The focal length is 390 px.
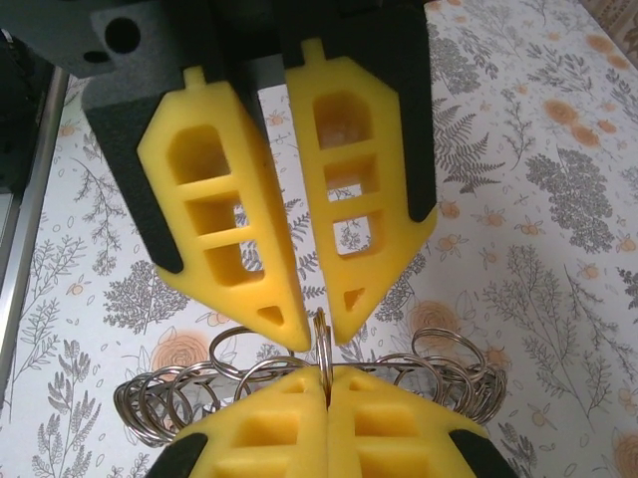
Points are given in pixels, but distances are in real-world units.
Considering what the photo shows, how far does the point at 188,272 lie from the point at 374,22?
5.9 cm

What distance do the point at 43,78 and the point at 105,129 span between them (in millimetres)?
434

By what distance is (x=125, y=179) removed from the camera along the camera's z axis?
7.3 centimetres

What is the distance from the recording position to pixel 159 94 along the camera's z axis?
0.223 feet

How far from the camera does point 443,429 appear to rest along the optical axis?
63 mm

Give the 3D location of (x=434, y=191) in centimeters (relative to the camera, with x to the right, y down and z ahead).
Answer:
(2.3, -0.9, 7.8)

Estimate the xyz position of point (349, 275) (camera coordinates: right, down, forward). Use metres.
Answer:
(0.006, 0.008, 0.084)

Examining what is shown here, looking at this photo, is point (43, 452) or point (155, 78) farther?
point (43, 452)

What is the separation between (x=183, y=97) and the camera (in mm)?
69

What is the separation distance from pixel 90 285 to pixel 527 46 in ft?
1.93

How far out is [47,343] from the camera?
27.6 centimetres

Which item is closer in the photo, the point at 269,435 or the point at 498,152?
the point at 269,435

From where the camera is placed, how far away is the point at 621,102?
0.48 metres

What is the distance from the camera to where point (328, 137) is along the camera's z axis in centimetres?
8.4

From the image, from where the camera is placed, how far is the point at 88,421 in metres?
0.25

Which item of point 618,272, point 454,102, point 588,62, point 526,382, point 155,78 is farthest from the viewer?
point 588,62

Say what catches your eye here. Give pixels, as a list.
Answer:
- keyring [449, 364]
